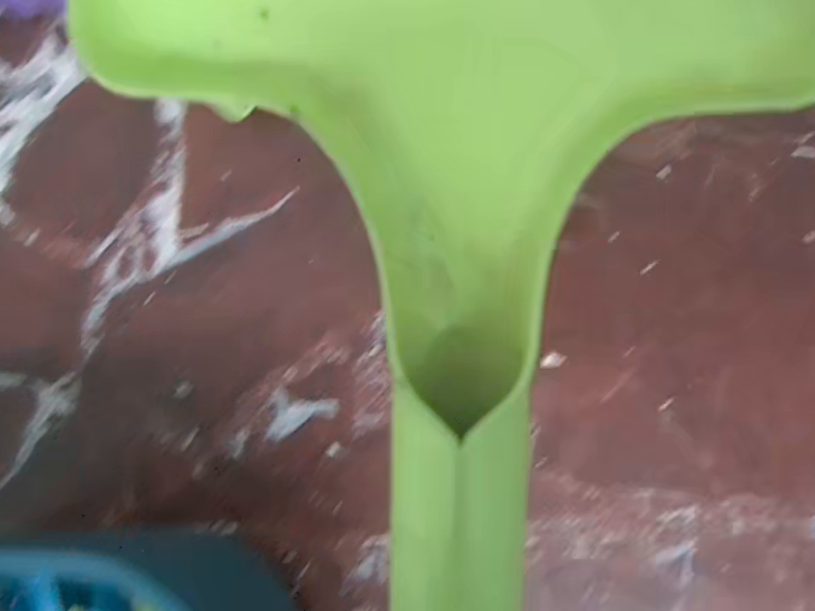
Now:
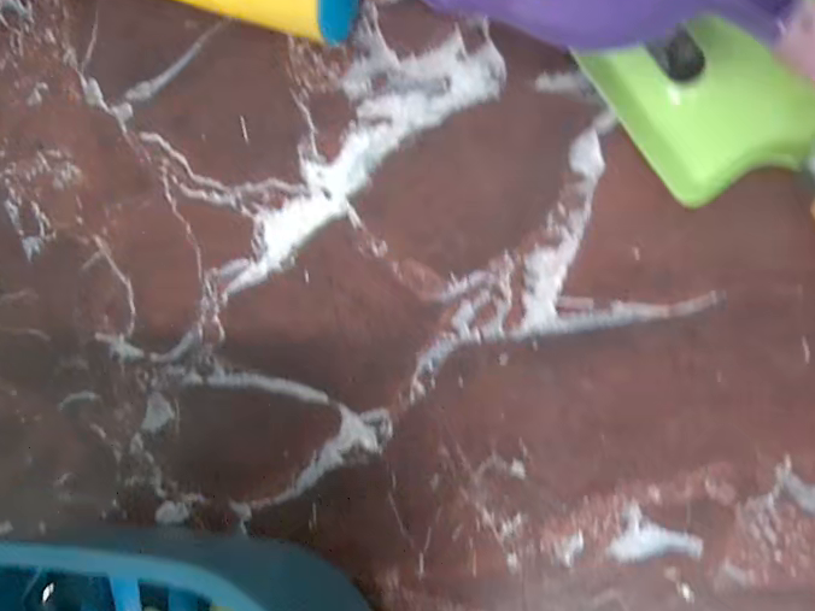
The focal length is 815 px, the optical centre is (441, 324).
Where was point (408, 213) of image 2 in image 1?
[47, 199]
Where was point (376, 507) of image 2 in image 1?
[82, 461]
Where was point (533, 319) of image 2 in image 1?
[163, 257]
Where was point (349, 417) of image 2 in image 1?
[43, 390]
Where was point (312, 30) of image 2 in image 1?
out of view
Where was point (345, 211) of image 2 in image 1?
out of view
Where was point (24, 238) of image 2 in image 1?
out of view
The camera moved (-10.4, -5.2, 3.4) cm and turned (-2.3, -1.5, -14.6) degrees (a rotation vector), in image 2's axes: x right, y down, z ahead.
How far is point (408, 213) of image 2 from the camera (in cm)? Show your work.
Match in image 1: (47, 199)
Lens distortion: small, but non-square pixels can throw off triangulation
Estimated depth ≈ 25.1 cm
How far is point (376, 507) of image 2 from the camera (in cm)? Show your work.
Match in image 1: (82, 461)
Lens distortion: small, but non-square pixels can throw off triangulation
Estimated depth ≈ 25.6 cm
